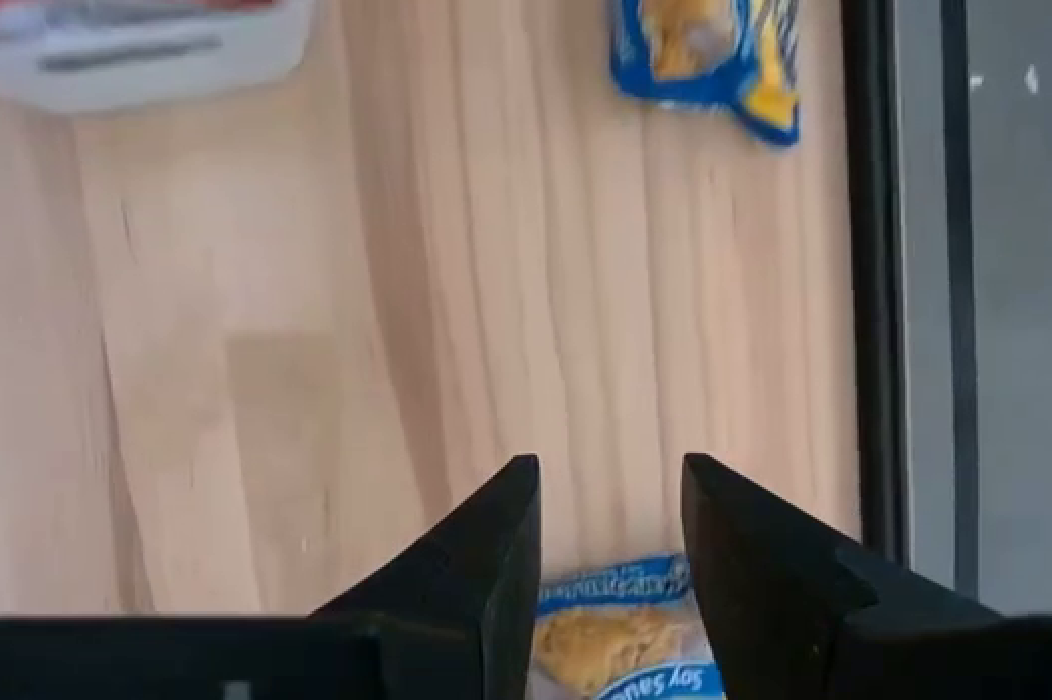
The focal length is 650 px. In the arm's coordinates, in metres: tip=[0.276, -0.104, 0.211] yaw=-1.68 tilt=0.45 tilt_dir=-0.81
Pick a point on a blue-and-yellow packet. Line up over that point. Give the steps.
Blue-and-yellow packet: pixel (612, 644)
Going straight down, the gripper lands at: (442, 396)
Gap right in the image ≈ 0.073 m
Gap up in the image ≈ -0.116 m
Image right, in the arm's axes = (cos(yaw), sin(yaw)) = (cos(-1.68), sin(-1.68)) = (-0.109, -0.994)
Image up, in the arm's axes = (-sin(yaw), cos(yaw)) = (0.994, -0.109)
Move = gap right * image right + gap up * image up = 0.073 * (-0.109, -0.994) + (-0.116) * (0.994, -0.109) = (-0.123, -0.060) m
Target = tip + move = (0.276, -0.104) + (-0.123, -0.060) = (0.153, -0.164) m
Length of the move = sqrt((-0.123)^2 + (-0.060)^2) = 0.137 m
Lined up before moving (within 0.02 m)? 0.137 >= 0.02, so no
